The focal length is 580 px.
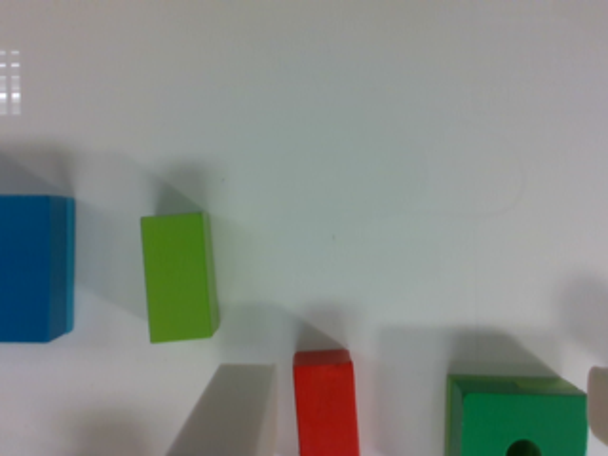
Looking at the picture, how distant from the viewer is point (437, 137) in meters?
0.300

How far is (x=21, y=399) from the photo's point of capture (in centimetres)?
30.5

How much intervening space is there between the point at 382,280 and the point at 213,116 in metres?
0.121

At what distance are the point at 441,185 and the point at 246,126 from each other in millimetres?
105

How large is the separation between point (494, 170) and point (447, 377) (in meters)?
0.110

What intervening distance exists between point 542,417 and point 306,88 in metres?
0.195

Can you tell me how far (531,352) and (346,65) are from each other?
6.92 inches

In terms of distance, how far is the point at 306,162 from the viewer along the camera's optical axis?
0.300 metres

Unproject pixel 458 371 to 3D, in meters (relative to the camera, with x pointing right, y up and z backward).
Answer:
(0.080, -0.075, -0.304)

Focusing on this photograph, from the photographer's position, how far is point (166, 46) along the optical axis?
298 millimetres

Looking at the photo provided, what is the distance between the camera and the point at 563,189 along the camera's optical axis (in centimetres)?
30.0

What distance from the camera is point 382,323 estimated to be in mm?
304

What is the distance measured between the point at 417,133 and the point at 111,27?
16.5 centimetres

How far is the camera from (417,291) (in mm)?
303

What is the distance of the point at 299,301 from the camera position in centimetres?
30.3

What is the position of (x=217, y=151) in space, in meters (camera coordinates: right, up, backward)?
(-0.045, 0.039, -0.300)

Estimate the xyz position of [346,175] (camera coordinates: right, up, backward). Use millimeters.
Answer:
(21, 26, -301)

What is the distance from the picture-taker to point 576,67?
29.8 centimetres
